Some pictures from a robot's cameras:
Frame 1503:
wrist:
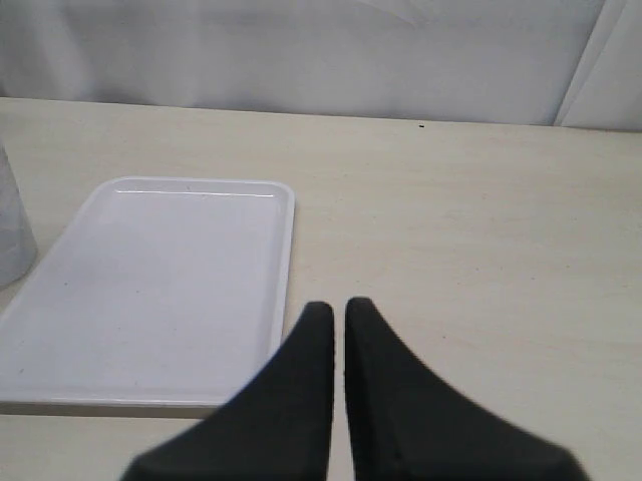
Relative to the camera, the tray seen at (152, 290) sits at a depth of 400 mm.
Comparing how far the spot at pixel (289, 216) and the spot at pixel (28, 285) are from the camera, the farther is the spot at pixel (289, 216).
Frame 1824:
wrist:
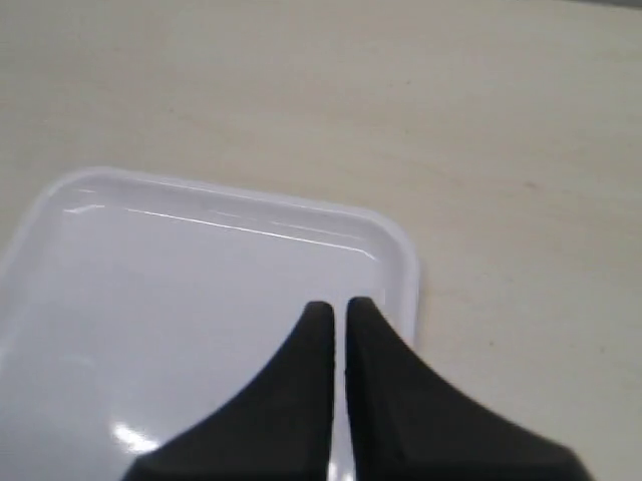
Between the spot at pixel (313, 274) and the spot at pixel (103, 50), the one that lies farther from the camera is the spot at pixel (103, 50).
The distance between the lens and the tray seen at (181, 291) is 248 mm.
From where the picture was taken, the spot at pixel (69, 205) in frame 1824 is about 275 mm away.
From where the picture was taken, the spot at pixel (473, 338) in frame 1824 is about 228 mm away.
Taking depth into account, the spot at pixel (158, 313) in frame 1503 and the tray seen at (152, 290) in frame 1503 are 28 mm apart.
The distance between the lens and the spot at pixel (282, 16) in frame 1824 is 373 mm.
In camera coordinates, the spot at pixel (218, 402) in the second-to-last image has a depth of 315 mm.
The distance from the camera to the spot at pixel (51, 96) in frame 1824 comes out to 331 mm.
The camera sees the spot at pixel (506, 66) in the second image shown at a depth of 333 mm.
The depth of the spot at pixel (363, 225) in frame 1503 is 481 mm.
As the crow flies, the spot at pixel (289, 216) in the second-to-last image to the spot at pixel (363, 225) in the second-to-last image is 73 mm.
